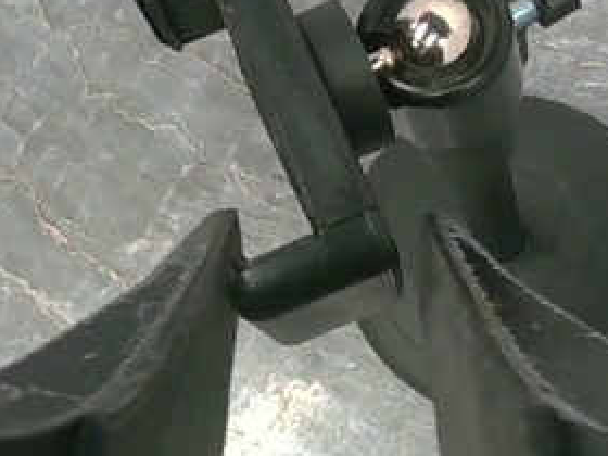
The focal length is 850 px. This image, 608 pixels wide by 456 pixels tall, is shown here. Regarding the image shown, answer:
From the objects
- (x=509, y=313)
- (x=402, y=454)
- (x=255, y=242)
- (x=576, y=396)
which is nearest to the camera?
(x=576, y=396)

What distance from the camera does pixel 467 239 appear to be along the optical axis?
0.426 ft

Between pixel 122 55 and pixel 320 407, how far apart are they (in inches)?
6.84

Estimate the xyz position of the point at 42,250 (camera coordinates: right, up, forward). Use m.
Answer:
(-0.107, -0.008, 0.357)

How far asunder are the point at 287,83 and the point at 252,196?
8.31 inches

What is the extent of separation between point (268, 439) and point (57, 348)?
225 millimetres

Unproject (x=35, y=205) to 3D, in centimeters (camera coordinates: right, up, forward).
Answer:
(-11.2, 1.0, 36.4)

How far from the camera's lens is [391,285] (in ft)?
0.411

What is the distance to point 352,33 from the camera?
0.133 metres

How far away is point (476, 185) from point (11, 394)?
0.154m

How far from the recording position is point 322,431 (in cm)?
30.6

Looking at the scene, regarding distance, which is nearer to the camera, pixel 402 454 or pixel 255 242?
pixel 402 454

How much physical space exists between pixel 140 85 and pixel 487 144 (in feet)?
0.742

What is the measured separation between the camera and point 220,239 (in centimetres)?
13.1

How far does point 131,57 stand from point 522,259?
192 mm

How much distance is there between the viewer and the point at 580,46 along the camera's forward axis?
12.25 inches

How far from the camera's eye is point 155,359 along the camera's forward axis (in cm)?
8.8

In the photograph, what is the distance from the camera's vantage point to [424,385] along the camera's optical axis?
0.938 feet

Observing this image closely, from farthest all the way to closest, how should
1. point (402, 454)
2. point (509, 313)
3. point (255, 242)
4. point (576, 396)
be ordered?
point (255, 242), point (402, 454), point (509, 313), point (576, 396)

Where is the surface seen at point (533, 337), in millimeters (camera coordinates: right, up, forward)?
(25, -12, 92)

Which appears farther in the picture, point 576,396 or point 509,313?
point 509,313

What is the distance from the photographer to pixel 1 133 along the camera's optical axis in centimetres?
37.9
